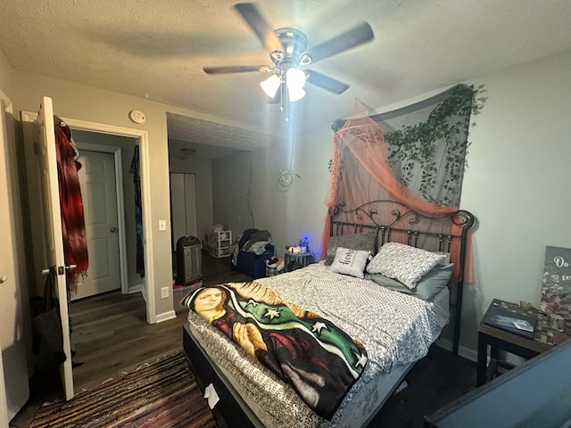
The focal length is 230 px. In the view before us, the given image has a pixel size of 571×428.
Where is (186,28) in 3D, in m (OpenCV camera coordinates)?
(-0.59, -1.11, 1.39)

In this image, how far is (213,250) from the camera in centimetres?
536

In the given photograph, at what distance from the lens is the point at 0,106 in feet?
4.69

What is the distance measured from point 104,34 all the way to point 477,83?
2.75 metres

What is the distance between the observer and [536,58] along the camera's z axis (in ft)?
5.44

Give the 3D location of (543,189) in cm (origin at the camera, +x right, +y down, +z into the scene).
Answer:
(185, -18, 166)

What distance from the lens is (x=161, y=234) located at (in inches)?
102

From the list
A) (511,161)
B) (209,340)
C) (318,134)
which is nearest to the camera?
(209,340)

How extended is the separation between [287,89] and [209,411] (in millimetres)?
2202

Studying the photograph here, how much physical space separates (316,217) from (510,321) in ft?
7.08

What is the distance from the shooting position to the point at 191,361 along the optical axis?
1.81 metres

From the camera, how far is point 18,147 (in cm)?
183

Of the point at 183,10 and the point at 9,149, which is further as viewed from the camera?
the point at 9,149

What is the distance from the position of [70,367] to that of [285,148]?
3415mm

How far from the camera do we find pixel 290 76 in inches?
56.1

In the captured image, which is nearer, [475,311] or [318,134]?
[475,311]

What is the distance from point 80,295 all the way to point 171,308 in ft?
4.63

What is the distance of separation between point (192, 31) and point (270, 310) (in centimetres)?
179

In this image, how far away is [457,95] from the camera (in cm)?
196

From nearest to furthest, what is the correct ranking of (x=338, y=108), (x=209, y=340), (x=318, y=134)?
(x=209, y=340)
(x=338, y=108)
(x=318, y=134)

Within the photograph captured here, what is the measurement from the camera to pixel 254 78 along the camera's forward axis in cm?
199

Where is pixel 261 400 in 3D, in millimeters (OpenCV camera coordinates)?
(-111, 874, 1085)
